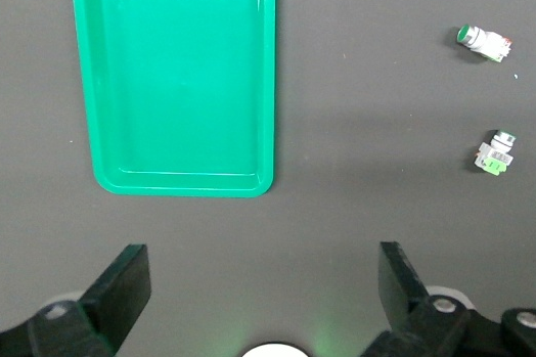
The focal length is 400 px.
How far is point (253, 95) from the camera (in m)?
0.574
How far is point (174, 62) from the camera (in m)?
0.562
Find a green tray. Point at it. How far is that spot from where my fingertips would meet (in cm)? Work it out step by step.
Where the fingertips would meet: pixel (265, 269), depth ≈ 16.4 cm
Green tray: pixel (175, 75), depth ≈ 56.7 cm
Forward = object depth - fingertip depth = 56.7 - 16.4 = 40.3 cm
Right of the fingertips ≈ -15.4 cm
Down from the fingertips ≈ -12.6 cm
Total distance = √(forward² + right² + down²) = √(40.3² + (-15.4)² + (-12.6)²) = 44.9 cm
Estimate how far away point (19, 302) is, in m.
0.676
